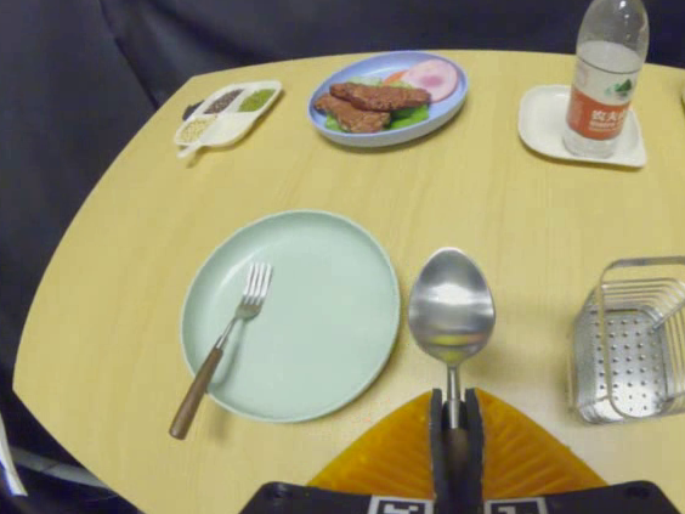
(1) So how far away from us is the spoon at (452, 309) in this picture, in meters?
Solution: Looks like 0.154 meters.
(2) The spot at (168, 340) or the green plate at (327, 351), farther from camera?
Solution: The spot at (168, 340) is the farther one.
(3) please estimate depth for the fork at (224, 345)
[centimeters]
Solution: It's 32.1 centimeters away.
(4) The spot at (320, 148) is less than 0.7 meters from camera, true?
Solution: yes
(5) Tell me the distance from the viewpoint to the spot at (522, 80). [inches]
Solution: I'd estimate 17.2 inches.
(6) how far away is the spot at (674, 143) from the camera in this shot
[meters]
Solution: Its depth is about 0.301 meters.
